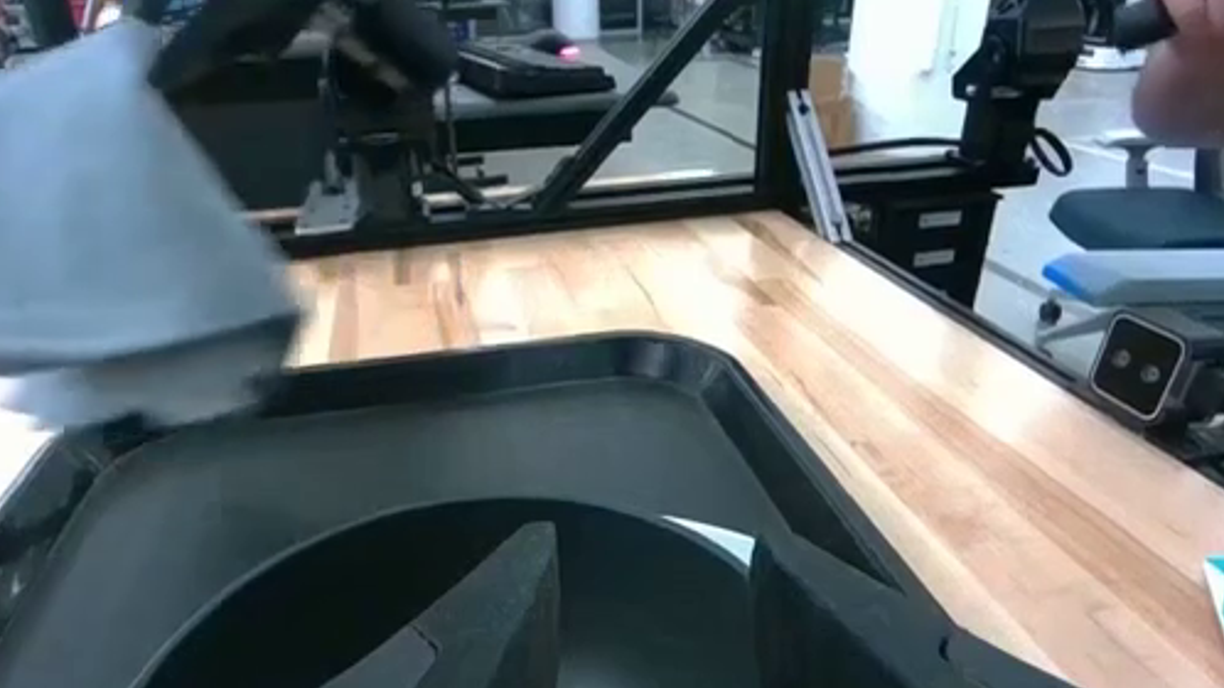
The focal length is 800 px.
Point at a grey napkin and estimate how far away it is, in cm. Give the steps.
Pixel: (119, 291)
Edge pixels: (16, 69), (167, 421)
Size in the image = sqrt((167 - 16)**2 + (421 - 69)**2) = 383 px
True size ~ 13.0 cm
Distance from the camera = focal length * true size / size in the image = 800 * 13.0 / 383 = 27.2 cm
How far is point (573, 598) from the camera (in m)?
0.237
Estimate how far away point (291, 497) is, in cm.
37.7
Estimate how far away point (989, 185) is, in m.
0.810
